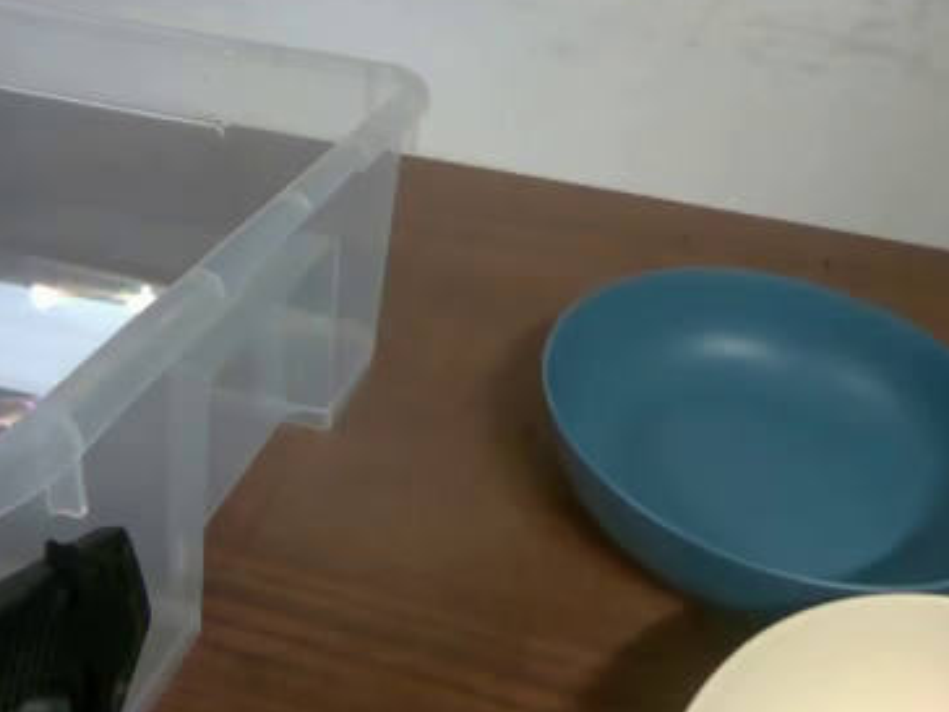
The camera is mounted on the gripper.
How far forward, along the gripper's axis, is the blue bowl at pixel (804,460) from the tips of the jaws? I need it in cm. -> 23.6
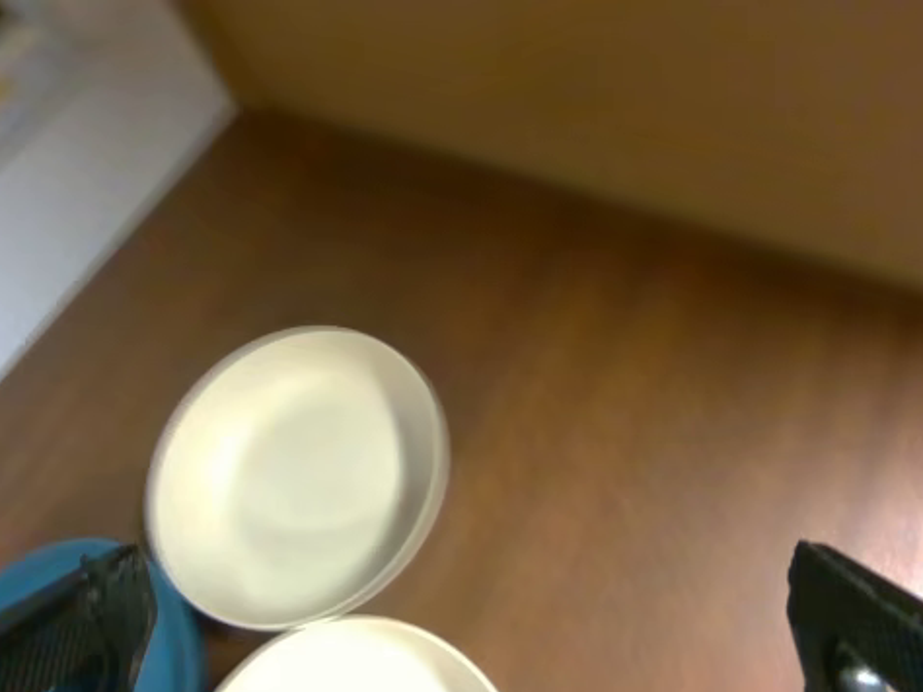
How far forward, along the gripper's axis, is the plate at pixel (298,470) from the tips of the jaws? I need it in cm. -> 30.4
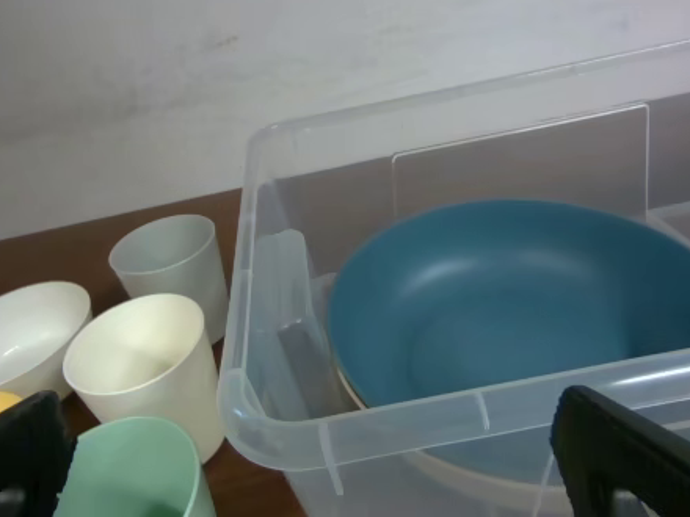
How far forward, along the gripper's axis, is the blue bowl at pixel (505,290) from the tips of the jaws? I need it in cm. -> 20.8
